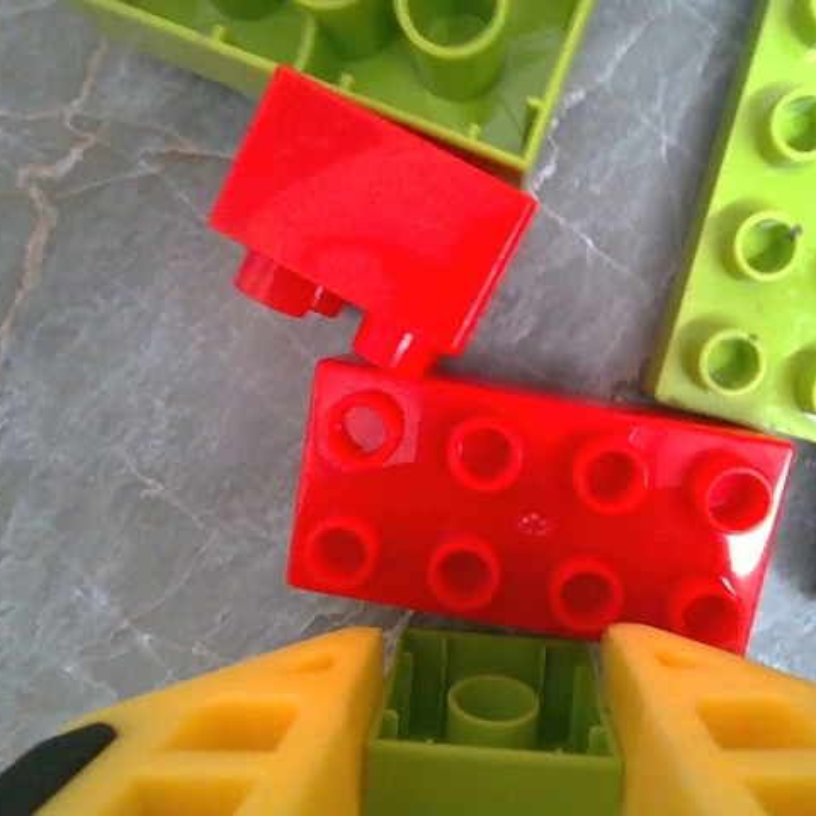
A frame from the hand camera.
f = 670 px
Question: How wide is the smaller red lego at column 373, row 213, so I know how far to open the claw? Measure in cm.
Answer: 3.1

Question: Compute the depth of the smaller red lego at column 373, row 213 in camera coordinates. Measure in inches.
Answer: 2.8

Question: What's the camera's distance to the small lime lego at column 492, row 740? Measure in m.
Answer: 0.084

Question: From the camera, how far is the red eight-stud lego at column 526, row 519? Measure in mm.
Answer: 89

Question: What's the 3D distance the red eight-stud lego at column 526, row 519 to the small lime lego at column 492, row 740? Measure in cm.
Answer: 2.8

